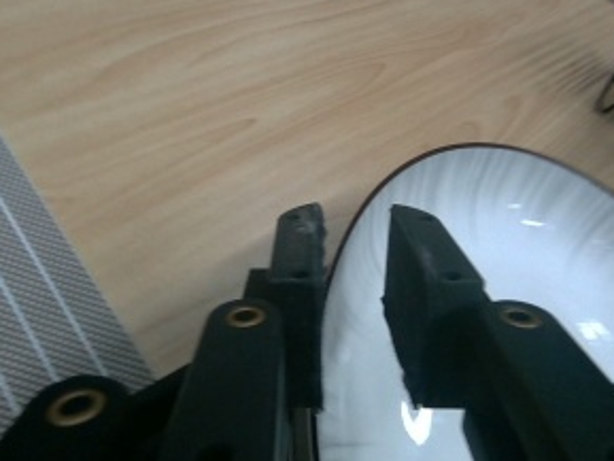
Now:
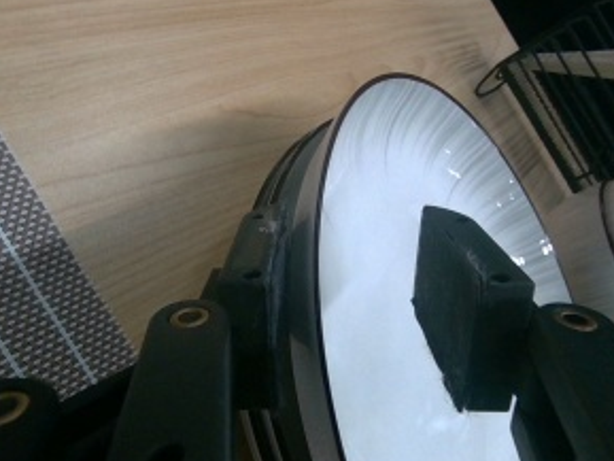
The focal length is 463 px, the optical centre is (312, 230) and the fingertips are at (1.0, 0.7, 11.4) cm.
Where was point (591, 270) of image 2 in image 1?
out of view
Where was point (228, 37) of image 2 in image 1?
[292, 154]
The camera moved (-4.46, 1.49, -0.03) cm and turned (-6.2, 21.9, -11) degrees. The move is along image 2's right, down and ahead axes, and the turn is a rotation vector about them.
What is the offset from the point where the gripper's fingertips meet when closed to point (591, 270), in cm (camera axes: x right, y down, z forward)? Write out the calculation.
Same point in image 1: out of view, so can't triangulate
Depth ~ 23.2 cm
Right of the camera = (x - centre x) * depth / focal length = (591 - 312) * 23.2 / 463 = 14.0 cm
Down from the camera = (y - centre y) * depth / focal length = (270 - 230) * 23.2 / 463 = 2.0 cm
Offset = (right, down, depth) - fingertips = (14.0, 2.0, 23.2) - (1.0, 0.7, 11.4) = (13.0, 1.3, 11.8) cm
Between the fingers? no
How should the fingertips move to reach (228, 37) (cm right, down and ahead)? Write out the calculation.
Same point in image 1: (292, 154)
Lens distortion: small
Without the rotation = (292, 154) rotated by (6.2, -21.9, 11) degrees = (123, 71)
Disparity in x = 123 - 228 = -105 px
Pixels from centre = 123 - 312 = -189 px
Depth = (focal length * move right - pixels from centre * move ahead) / disparity = (463 * (-4.46) - (-189) * (-0.03)) / (-105) = (-2064.98 - 5.67) / (-105) = -2070.65 / (-105) = 19.7 cm
Right of the camera = (x - centre x) * depth / focal length = (228 - 312) * 19.7 / 463 = -3.6 cm
Down from the camera = (y - centre y) * depth / focal length = (37 - 230) * 19.7 / 463 = -8.2 cm
Offset = (right, down, depth) - fingertips = (-3.6, -8.2, 19.7) - (1.0, 0.7, 11.4) = (-4.6, -8.9, 8.3) cm
Between the fingers? no
